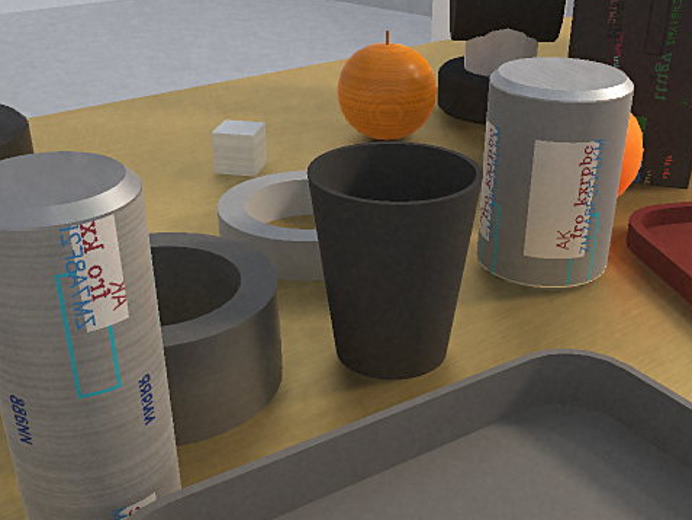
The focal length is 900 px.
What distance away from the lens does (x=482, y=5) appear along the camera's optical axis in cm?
71.7

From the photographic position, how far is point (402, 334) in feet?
1.30

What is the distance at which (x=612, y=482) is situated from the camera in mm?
340

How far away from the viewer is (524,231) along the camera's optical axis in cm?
47.4

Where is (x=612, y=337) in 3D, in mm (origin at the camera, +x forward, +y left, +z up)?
(444, -134, -39)

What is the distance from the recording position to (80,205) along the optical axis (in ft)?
0.83

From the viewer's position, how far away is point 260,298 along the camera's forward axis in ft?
1.25

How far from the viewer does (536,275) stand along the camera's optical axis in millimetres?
481

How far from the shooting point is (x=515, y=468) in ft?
1.14

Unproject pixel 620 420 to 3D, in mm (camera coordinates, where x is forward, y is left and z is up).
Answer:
(374, -117, -68)

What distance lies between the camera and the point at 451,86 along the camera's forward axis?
2.474 feet

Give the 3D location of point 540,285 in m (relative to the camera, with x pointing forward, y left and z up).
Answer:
(0.483, -0.105, -0.014)
